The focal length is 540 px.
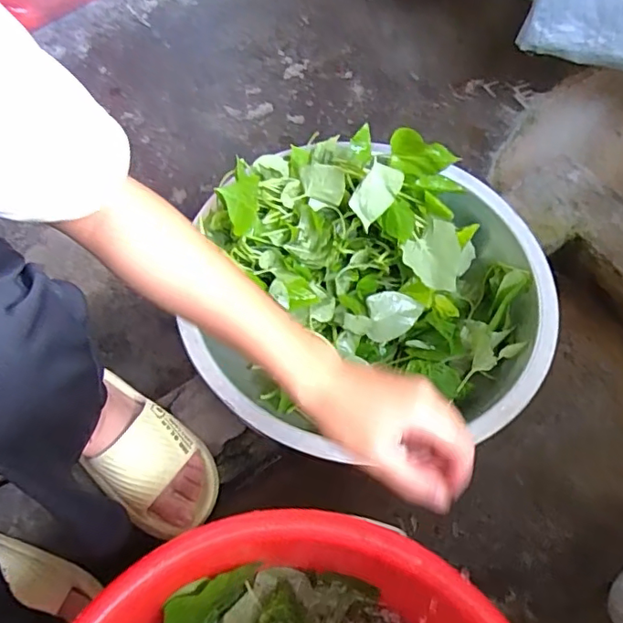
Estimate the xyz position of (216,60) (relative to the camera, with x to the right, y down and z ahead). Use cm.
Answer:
(-20.3, -53.9, 116.8)

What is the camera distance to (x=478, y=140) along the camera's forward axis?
113.6 cm

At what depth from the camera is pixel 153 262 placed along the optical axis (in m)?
0.366

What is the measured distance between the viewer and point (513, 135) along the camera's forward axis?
1110mm

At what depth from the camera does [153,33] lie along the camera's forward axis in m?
1.183

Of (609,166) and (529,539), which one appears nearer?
(529,539)

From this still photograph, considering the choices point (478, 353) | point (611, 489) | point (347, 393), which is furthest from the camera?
point (611, 489)

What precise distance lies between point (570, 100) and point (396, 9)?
0.476 metres

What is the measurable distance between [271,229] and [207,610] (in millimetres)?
376

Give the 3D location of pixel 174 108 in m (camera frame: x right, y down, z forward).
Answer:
(-0.279, -0.415, 1.109)

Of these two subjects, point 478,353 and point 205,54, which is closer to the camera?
point 478,353

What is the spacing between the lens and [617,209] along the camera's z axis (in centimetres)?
86.3

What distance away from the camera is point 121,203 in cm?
36.1

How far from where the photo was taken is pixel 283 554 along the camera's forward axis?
0.448 m

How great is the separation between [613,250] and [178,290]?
71.5 cm

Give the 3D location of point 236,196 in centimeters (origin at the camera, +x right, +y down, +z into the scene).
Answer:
(-7.7, -11.7, 55.3)

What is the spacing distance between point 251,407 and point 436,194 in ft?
1.106

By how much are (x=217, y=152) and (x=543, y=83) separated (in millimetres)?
748

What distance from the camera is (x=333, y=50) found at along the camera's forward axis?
3.963 ft

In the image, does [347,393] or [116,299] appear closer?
[347,393]

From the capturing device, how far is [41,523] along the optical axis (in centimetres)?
58.4

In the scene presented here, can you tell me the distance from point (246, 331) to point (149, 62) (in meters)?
1.008

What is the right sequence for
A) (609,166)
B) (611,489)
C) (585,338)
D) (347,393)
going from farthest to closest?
(609,166), (585,338), (611,489), (347,393)
